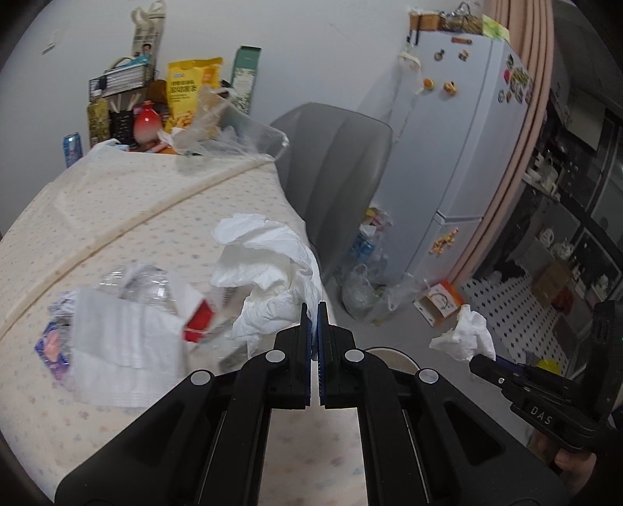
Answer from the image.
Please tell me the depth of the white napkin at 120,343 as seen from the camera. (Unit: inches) Approximately 4.9 in.
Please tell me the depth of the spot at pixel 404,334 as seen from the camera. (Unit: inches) 43.8 in or so.
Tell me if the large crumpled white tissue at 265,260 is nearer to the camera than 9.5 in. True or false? True.
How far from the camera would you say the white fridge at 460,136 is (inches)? About 29.2 in from the camera.
